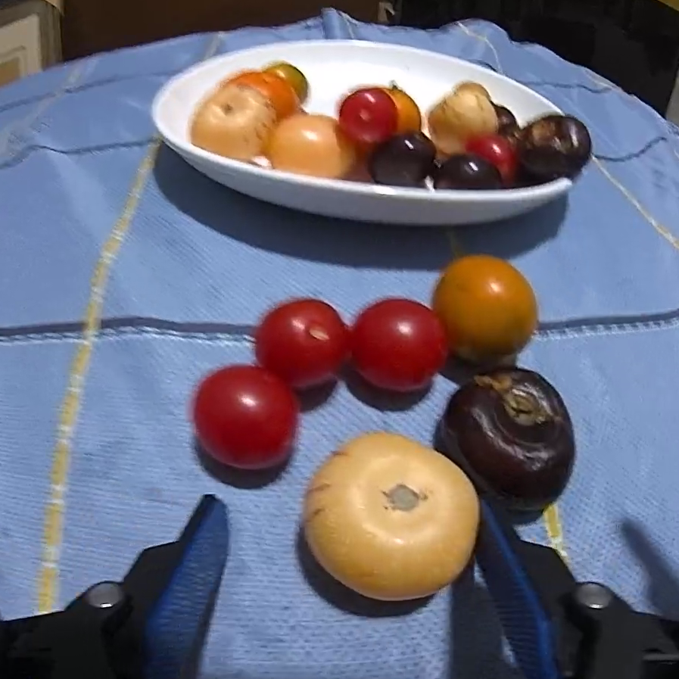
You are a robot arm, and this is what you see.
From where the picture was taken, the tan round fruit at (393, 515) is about 4 inches away.
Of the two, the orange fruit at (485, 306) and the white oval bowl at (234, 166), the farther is the white oval bowl.
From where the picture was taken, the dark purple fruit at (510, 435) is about 5 inches away.
